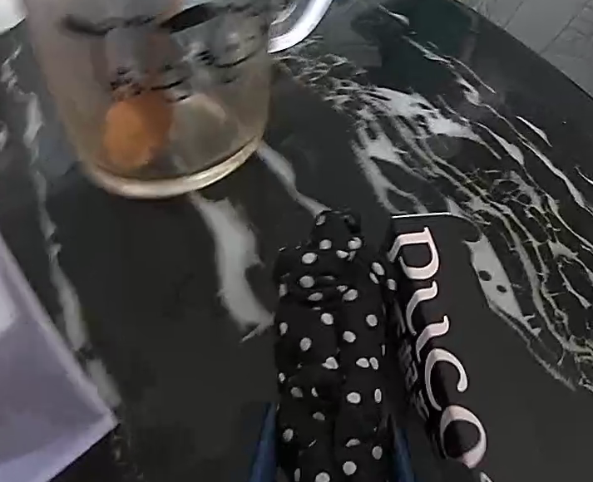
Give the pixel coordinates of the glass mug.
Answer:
(164, 31)

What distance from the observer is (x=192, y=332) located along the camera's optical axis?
0.143 m

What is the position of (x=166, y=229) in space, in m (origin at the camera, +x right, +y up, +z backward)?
(-0.043, 0.004, -0.165)

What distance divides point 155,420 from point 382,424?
0.199 feet

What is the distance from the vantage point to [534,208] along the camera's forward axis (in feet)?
0.586

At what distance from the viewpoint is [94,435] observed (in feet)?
0.393

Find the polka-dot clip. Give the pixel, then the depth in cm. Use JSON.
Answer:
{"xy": [334, 421], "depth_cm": 10.6}

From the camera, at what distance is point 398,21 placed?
10.24 inches

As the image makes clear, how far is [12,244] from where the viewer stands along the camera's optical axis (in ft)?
0.523

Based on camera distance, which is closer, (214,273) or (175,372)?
(175,372)

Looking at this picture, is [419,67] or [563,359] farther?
[419,67]

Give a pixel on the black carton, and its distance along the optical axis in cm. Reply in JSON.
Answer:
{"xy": [434, 338], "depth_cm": 11.4}

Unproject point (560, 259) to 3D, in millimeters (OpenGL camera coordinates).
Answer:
(93, -5, -164)

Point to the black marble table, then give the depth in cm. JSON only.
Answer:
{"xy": [496, 189], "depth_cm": 18.3}

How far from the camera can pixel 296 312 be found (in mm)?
124

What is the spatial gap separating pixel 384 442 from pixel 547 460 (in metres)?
0.057

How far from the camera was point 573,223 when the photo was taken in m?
0.176

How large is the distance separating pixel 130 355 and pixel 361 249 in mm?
71

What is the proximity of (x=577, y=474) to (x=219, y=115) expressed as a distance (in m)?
0.150

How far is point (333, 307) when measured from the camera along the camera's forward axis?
0.123 m

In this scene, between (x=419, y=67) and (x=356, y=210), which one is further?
(x=419, y=67)
